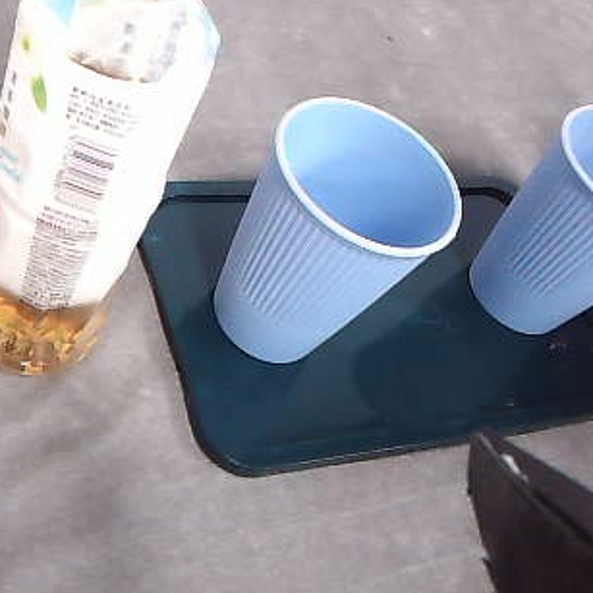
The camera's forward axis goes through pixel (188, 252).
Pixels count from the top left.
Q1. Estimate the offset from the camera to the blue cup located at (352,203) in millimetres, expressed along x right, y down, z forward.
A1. 76, -23, 407

